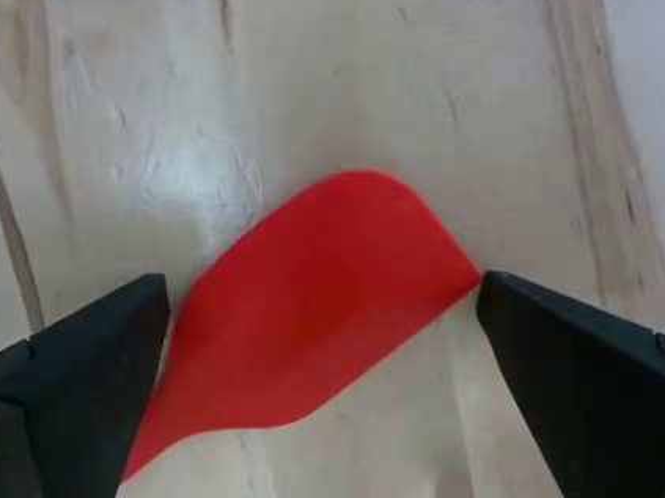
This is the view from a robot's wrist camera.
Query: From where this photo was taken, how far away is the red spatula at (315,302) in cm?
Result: 8.6
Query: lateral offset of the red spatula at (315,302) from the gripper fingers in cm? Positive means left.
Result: 0.6
